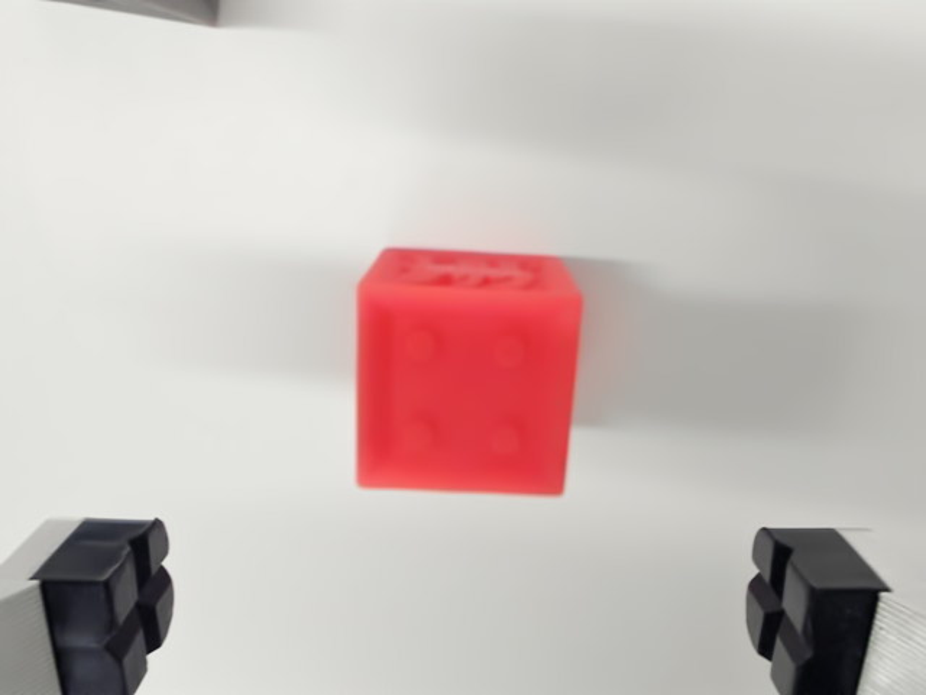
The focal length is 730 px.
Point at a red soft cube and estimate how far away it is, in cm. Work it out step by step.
Pixel: (468, 333)
Edges: (359, 367), (575, 375)
Apparent span = sqrt((575 - 359)**2 + (375 - 367)**2) = 216 px
True span ~ 5.3 cm
Distance from the camera = focal length * true span / apparent span = 730 * 5.3 / 216 = 17.9 cm
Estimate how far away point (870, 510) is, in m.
0.245
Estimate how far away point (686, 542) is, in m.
0.249
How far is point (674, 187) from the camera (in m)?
0.214
